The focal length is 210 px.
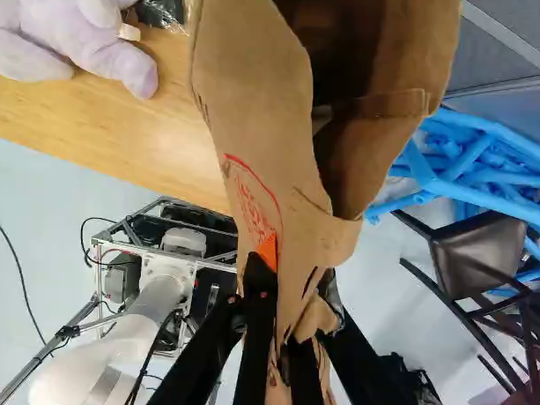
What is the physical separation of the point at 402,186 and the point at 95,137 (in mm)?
1414

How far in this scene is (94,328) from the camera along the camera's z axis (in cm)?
72.1

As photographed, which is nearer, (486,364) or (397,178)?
(397,178)

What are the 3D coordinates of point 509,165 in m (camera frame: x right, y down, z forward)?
(1.227, -0.191, 1.005)

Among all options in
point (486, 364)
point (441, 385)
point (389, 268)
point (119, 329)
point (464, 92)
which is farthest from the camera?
point (441, 385)

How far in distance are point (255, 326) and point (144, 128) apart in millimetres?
514

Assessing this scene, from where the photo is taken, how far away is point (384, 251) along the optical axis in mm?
1396

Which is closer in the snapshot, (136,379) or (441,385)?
(136,379)

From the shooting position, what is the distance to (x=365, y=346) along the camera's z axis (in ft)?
0.306

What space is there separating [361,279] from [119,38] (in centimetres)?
165.5

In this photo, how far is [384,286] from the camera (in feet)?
4.891

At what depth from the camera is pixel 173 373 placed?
0.086m

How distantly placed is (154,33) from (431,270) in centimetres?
191.3

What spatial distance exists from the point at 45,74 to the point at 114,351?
604mm

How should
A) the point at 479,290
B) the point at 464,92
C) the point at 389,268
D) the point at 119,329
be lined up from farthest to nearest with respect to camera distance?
1. the point at 389,268
2. the point at 479,290
3. the point at 464,92
4. the point at 119,329

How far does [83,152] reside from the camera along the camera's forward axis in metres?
0.498

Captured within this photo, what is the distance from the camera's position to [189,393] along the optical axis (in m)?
0.081

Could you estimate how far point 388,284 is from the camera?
1486 mm

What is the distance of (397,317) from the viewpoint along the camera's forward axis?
159.2cm

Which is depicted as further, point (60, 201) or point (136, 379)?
point (60, 201)

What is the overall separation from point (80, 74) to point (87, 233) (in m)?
1.221

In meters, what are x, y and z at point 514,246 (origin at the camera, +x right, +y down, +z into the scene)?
(1.119, 0.201, 0.883)

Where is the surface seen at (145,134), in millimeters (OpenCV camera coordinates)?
(-277, -150, 485)
